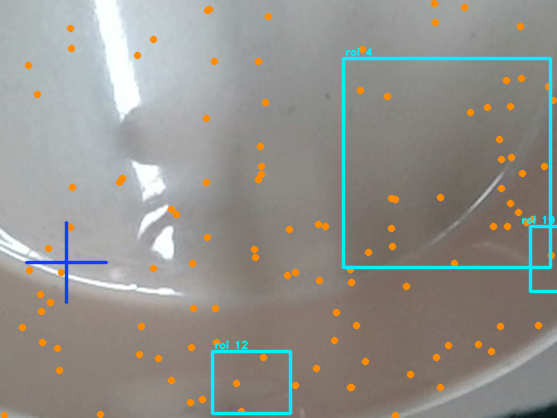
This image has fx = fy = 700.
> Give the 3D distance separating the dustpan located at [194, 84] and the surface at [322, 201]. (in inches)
I get 2.1 inches.
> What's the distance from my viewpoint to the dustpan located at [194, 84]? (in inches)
Roughly 8.5 inches.
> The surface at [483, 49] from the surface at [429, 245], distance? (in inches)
Roughly 2.4 inches.
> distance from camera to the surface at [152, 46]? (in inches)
8.4 inches or so.
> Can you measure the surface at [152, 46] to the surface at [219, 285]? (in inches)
Looks like 3.0 inches.
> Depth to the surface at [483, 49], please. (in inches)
Around 8.5 inches.
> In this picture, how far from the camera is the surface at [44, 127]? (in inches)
Looks like 8.3 inches.
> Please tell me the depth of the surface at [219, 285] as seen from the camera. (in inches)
Looks like 8.3 inches.
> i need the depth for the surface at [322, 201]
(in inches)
It's about 8.5 inches away.
